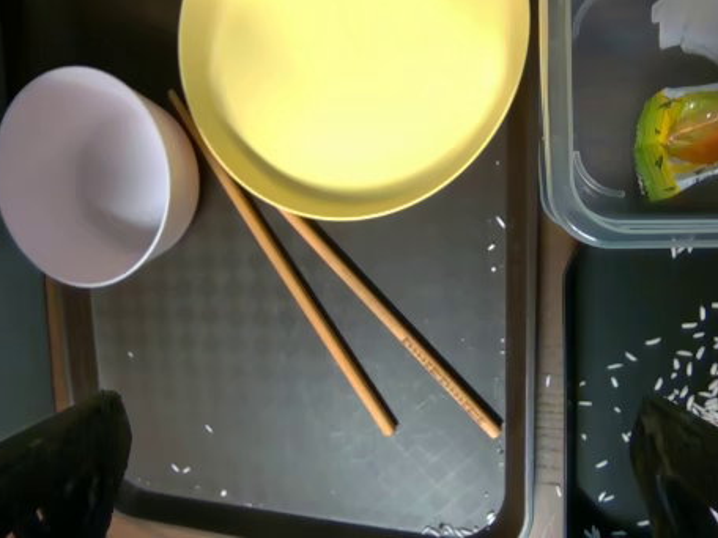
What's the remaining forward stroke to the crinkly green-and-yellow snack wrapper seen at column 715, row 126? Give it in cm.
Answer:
15.0 cm.
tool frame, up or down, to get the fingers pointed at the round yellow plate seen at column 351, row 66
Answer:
Up.
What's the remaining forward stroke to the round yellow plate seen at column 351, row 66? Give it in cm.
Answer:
21.8 cm.
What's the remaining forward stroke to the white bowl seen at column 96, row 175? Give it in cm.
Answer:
24.6 cm.
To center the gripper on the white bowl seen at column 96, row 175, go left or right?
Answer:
Left.
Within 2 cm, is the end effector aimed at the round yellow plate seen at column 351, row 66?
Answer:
No.
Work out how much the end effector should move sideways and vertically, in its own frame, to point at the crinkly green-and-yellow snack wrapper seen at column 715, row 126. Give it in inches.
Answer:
5.8 in to the right / 1.2 in up.
